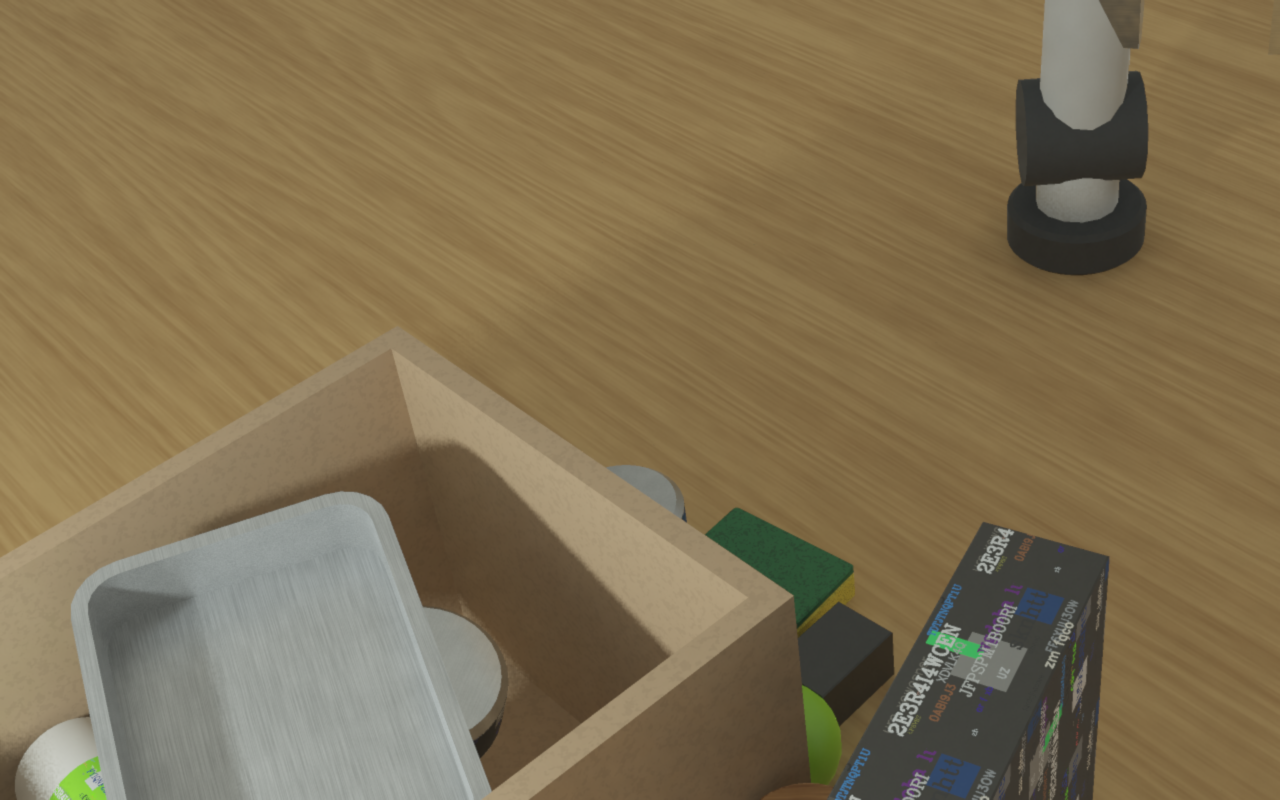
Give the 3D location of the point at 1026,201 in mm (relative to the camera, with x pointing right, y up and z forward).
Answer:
(285, 146, 1279)

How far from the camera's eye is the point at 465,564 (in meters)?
1.003

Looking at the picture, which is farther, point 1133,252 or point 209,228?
point 209,228

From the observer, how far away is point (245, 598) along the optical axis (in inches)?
33.49

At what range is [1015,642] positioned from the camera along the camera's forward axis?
2.279ft

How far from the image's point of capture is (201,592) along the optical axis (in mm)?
852

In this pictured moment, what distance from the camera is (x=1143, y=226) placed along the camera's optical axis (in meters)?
1.260

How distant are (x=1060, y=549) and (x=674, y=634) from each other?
0.637 ft

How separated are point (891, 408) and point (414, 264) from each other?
0.420m

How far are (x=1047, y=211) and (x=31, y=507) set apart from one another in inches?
29.54

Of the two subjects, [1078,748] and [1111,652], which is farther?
[1111,652]

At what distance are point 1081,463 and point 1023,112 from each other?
265 millimetres

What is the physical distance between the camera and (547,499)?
863 millimetres

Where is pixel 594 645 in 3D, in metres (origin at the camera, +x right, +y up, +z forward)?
(-0.024, -0.129, 0.913)

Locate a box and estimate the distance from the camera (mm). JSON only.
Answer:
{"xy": [845, 659], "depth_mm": 958}

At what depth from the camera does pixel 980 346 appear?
3.973ft

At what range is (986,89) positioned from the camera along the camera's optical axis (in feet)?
4.841

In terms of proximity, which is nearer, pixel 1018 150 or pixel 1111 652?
pixel 1111 652
